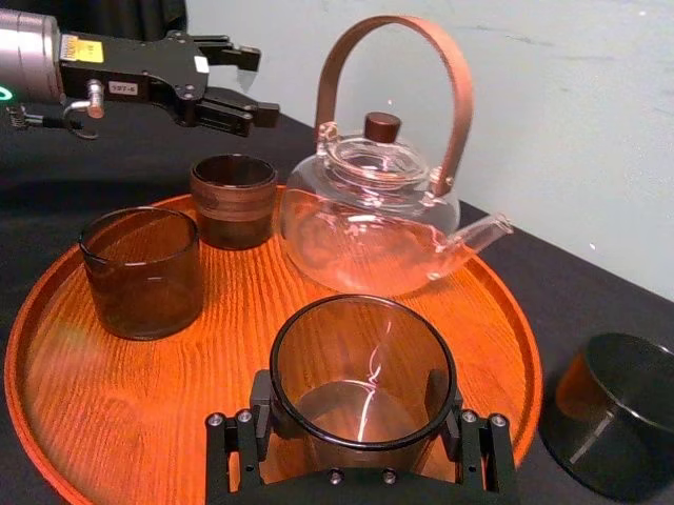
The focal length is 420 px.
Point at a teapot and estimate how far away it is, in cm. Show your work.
Position in the image: (369, 218)
Endpoints: (342, 35), (412, 291)
Apparent span = sqrt((412 - 342)^2 + (291 - 35)^2) = 265 px
True span ≈ 19.2 cm
Depth = focal length * true span / apparent span = 420 * 19.2 / 265 = 30.4 cm
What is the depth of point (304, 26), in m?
0.64
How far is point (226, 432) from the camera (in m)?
0.15
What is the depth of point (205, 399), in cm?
23.2
